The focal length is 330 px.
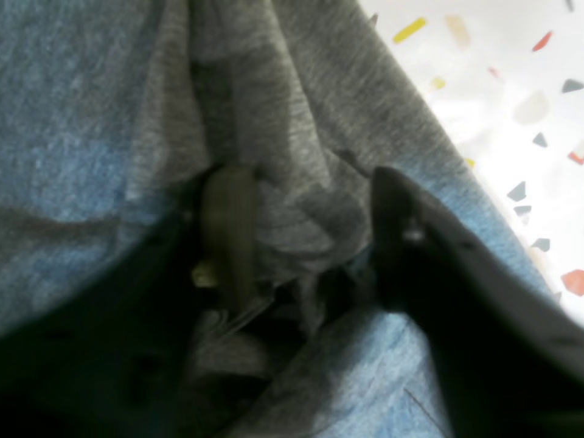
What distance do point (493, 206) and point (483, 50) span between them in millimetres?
59

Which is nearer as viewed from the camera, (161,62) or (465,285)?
(465,285)

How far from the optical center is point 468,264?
0.222 ft

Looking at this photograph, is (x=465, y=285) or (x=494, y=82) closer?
(x=465, y=285)

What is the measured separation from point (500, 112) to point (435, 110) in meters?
0.027

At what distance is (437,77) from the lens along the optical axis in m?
0.124

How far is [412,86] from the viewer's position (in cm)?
11.6

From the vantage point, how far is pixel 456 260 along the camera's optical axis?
7.0 centimetres

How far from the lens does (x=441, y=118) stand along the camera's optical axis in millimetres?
122

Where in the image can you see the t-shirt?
(41, 121)

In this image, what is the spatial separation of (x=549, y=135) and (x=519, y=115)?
0.015 meters

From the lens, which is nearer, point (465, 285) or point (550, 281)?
point (465, 285)

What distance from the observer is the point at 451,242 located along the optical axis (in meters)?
0.075

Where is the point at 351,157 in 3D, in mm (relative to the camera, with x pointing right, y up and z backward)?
(21, 21, -114)

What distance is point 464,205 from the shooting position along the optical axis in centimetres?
12.2

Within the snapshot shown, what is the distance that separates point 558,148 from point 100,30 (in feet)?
0.563

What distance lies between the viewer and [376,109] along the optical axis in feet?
0.365

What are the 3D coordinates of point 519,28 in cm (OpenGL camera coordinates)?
(8.2, 6.9, -11.6)
